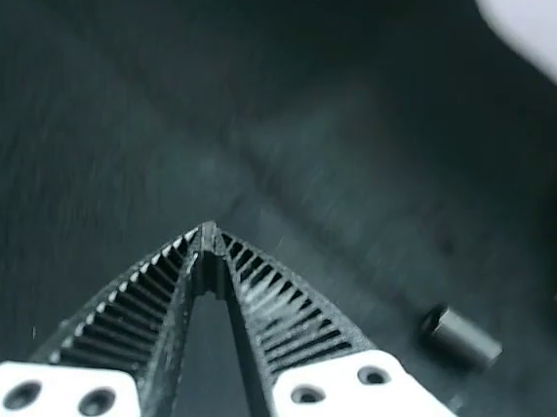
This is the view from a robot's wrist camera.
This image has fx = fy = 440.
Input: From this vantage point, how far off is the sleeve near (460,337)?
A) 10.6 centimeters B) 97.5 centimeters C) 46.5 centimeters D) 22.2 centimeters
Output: D
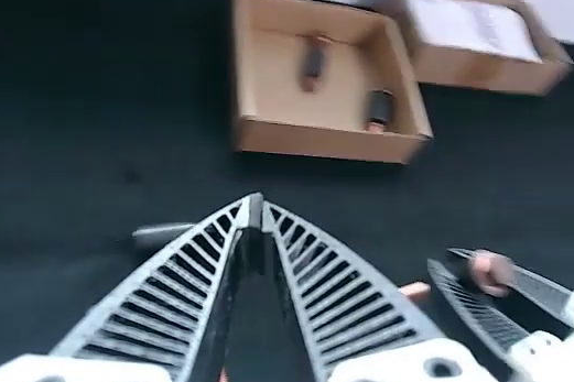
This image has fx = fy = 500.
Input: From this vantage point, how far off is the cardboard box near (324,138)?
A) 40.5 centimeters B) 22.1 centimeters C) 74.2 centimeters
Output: A
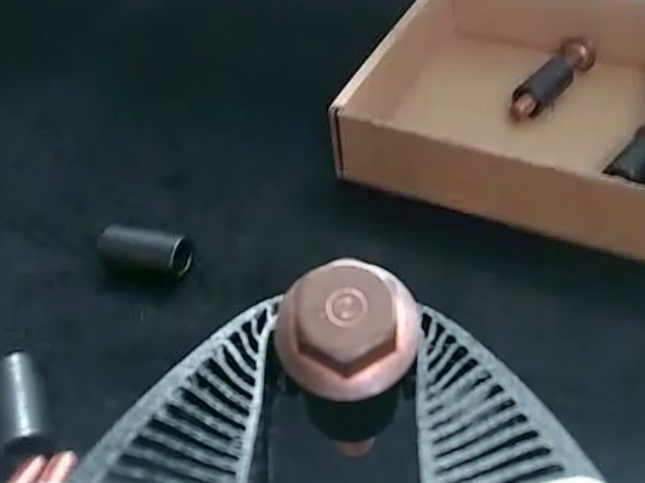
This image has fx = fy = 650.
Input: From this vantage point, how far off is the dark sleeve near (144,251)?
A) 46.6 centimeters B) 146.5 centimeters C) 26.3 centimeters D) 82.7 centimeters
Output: C
